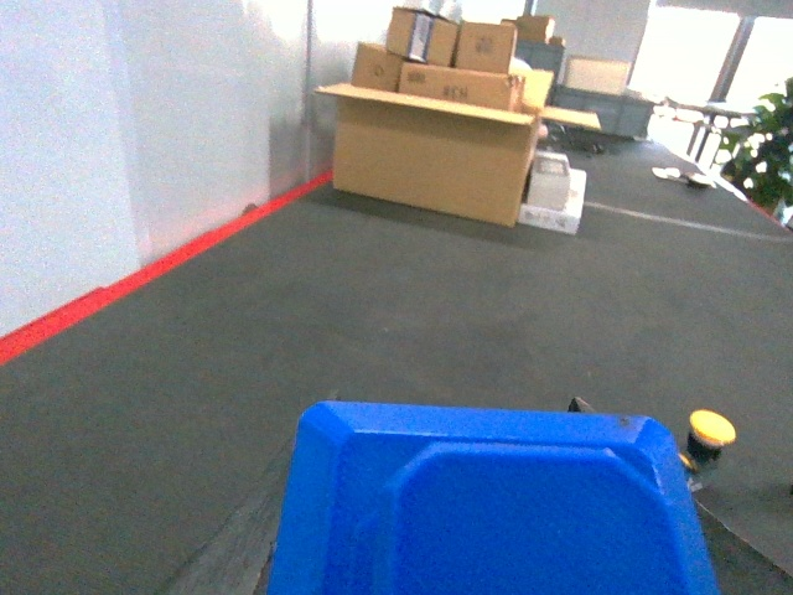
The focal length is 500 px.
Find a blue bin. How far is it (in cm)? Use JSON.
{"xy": [414, 501], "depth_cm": 5.7}
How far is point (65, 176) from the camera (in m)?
0.64
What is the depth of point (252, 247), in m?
0.91
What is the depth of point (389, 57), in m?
1.16
